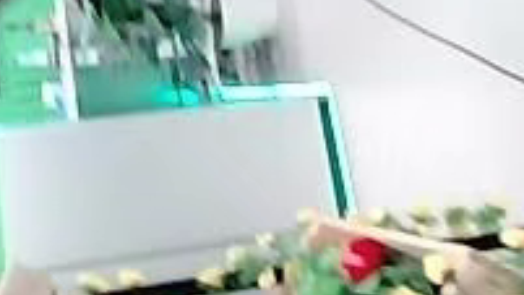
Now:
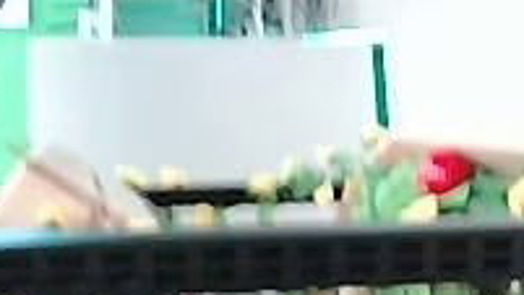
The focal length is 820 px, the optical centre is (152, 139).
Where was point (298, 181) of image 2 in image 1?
[243, 269]
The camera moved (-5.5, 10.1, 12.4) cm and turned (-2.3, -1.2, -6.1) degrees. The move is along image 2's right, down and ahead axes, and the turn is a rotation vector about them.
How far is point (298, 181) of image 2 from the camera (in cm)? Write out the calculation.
Same point in image 1: (243, 269)
Lens distortion: small
Corrected for the turn = (243, 269) rotated by (2.3, 1.2, 6.1) degrees = (247, 246)
Disparity in y = 246 - 181 = 65 px
Pixels from centre = 246 - 139 = 107 px
Depth = (focal length × move down - pixels from centre × move ahead) / disparity = (820 × 10.1 - 107 × 12.4) / 65 = (8282 - 1326.8) / 65 = 6955.2 / 65 = 107.0 cm
